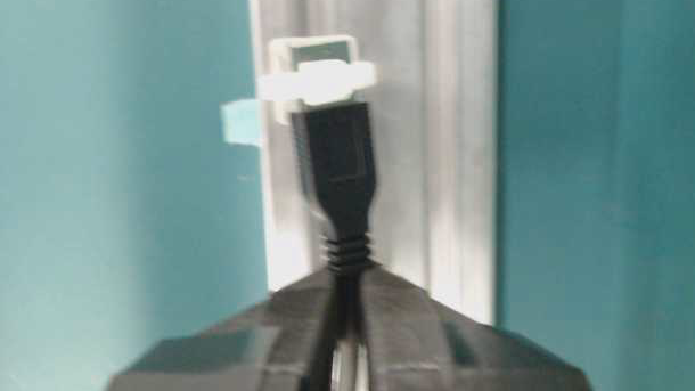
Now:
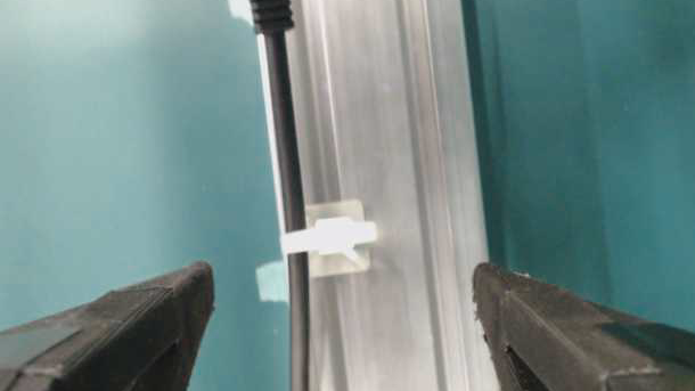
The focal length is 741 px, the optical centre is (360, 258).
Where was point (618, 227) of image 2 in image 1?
[635, 90]
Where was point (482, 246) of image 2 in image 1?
[489, 102]
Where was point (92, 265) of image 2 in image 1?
[30, 86]
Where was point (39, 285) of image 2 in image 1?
out of view
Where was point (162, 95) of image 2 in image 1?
out of view
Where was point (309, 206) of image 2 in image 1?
[291, 38]
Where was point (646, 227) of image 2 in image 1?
[665, 92]
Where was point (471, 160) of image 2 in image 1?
out of view
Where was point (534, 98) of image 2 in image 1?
out of view
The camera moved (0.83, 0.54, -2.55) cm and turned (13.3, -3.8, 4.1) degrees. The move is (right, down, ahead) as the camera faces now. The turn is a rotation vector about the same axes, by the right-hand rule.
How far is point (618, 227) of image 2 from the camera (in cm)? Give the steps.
Same point in image 1: (635, 90)
Lens distortion: small
With the camera's turn undone = (635, 90) rotated by (-13.3, 3.8, -4.1) degrees = (677, 242)
Disparity in x = 677 − 618 = 59 px
Pixels from centre = 677 − 360 = 317 px
Depth = (focal length × move right − pixels from centre × move ahead) ÷ disparity = (741 × 0.83 − 317 × (-2.55)) ÷ 59 = (615.03 − (-808.35)) ÷ 59 = 1423.38 ÷ 59 = 24.1 cm
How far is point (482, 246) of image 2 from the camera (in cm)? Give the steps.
Same point in image 1: (489, 102)
Lens distortion: small
With the camera's turn undone = (489, 102) rotated by (-13.3, 3.8, -4.1) degrees = (532, 265)
Disparity in x = 532 − 482 = 50 px
Pixels from centre = 532 − 360 = 172 px
Depth = (focal length × move right − pixels from centre × move ahead) ÷ disparity = (741 × 0.83 − 172 × (-2.55)) ÷ 50 = (615.03 − (-438.6)) ÷ 50 = 1053.63 ÷ 50 = 21.1 cm
